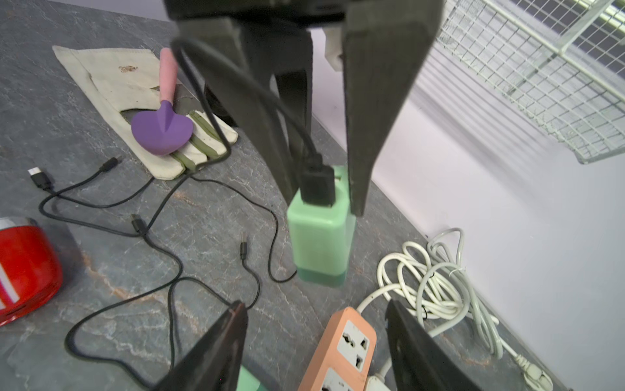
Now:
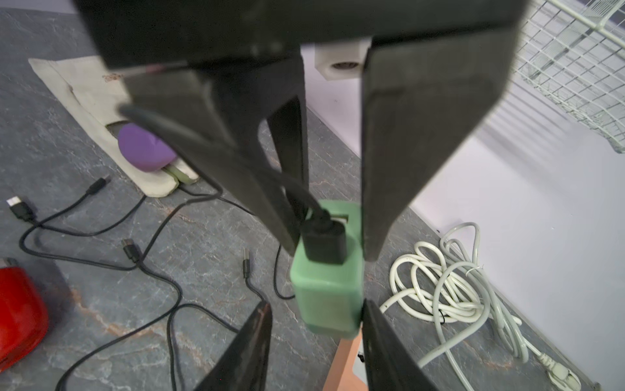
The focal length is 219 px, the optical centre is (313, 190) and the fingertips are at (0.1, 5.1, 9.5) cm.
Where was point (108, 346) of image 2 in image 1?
[114, 307]
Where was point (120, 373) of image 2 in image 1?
[123, 331]
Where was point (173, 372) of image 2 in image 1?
[172, 336]
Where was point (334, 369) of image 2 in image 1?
[320, 347]
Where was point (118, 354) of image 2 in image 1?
[122, 314]
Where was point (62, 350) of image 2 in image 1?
[72, 306]
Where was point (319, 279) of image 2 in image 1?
[311, 217]
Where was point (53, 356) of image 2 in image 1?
[64, 310]
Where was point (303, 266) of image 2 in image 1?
[298, 207]
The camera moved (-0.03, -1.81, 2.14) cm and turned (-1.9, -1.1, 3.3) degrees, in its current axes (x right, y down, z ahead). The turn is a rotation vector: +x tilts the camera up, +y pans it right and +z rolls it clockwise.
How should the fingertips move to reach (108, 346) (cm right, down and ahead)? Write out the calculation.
Same point in image 1: (114, 307)
Lens distortion: small
Corrected for the turn = (114, 307) rotated by (1.9, 1.1, -3.3) degrees = (131, 307)
Disparity in y = 307 - 346 = -39 px
Pixels from centre = 307 - 190 = 117 px
Depth = (focal length * move down - pixels from centre * move ahead) / disparity = (219 * (-1.81) - 117 * 2.14) / (-39) = (-396.39 - 250.38) / (-39) = -646.77 / (-39) = 16.6 cm
Right of the camera: about -15.6 cm
Down from the camera: about 11.1 cm
Offset = (right, down, depth) - fingertips = (-15.6, 11.1, 16.6) - (0.1, 5.1, 9.5) = (-15.7, 6.0, 7.1) cm
Between the fingers? no
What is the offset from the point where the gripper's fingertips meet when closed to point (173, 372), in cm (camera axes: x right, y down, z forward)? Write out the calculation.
Same point in image 1: (172, 336)
Lens distortion: small
Corrected for the turn = (172, 336) rotated by (1.9, 1.1, -3.3) degrees = (189, 332)
Disparity in y = 332 - 372 = -40 px
Pixels from centre = 332 - 190 = 142 px
Depth = (focal length * move down - pixels from centre * move ahead) / disparity = (219 * (-1.81) - 142 * 2.14) / (-40) = (-396.39 - 303.88) / (-40) = -700.27 / (-40) = 17.5 cm
Right of the camera: about -11.2 cm
Down from the camera: about 13.6 cm
Offset = (right, down, depth) - fingertips = (-11.2, 13.6, 17.5) - (0.1, 5.1, 9.5) = (-11.3, 8.5, 8.0) cm
Between the fingers? no
